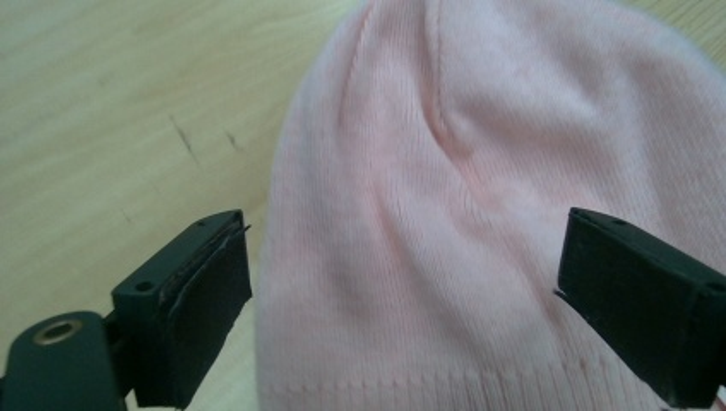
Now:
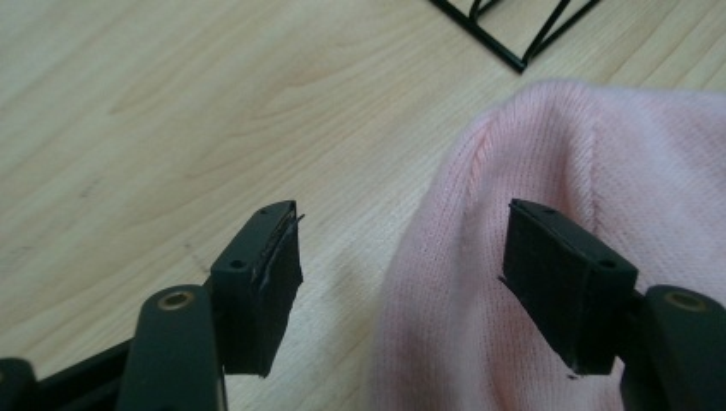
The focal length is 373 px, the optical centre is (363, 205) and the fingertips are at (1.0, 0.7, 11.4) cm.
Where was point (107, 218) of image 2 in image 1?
[116, 97]
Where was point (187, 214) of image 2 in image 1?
[176, 98]
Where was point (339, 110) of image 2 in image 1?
[302, 38]
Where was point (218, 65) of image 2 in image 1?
[219, 6]
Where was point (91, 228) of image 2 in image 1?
[103, 104]
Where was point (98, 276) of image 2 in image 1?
[101, 135]
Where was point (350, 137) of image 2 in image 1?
[305, 54]
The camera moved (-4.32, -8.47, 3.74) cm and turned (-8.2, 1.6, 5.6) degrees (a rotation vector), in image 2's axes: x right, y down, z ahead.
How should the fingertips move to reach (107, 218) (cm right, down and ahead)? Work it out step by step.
Same point in image 1: (116, 97)
Lens distortion: small
Corrected for the turn = (116, 97) rotated by (8.2, -1.6, -5.6) degrees = (75, 61)
Shift in y = 61 - 218 = -157 px
Pixels from centre = 61 - 205 = -144 px
Depth = (focal length × move down - pixels from centre × move ahead) / shift = (373 × (-8.47) - (-144) × 3.74) / (-157) = (-3159.31 - (-538.56)) / (-157) = -2620.75 / (-157) = 16.7 cm
Right of the camera = (x - centre x) × depth / focal length = (107 - 363) × 16.7 / 373 = -11.5 cm
Down from the camera = (y - centre y) × depth / focal length = (218 - 205) × 16.7 / 373 = 0.6 cm
From the fingertips = (right, down, depth) - fingertips = (-11.5, 0.6, 16.7) - (1.0, 0.7, 11.4) = (-12.5, -0.1, 5.3) cm
Would the fingertips close on that exact spot? no
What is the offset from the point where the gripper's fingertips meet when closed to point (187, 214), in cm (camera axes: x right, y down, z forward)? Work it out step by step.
Same point in image 1: (176, 98)
Lens distortion: small
Corrected for the turn = (176, 98) rotated by (8.2, -1.6, -5.6) degrees = (140, 56)
Shift in y = 56 - 214 = -158 px
Pixels from centre = 56 - 205 = -149 px
Depth = (focal length × move down - pixels from centre × move ahead) / shift = (373 × (-8.47) - (-149) × 3.74) / (-158) = (-3159.31 - (-557.26)) / (-158) = -2602.05 / (-158) = 16.5 cm
Right of the camera = (x - centre x) × depth / focal length = (187 - 363) × 16.5 / 373 = -7.8 cm
Down from the camera = (y - centre y) × depth / focal length = (214 - 205) × 16.5 / 373 = 0.4 cm
From the fingertips = (right, down, depth) - fingertips = (-7.8, 0.4, 16.5) - (1.0, 0.7, 11.4) = (-8.8, -0.3, 5.1) cm
Would the fingertips close on that exact spot? no
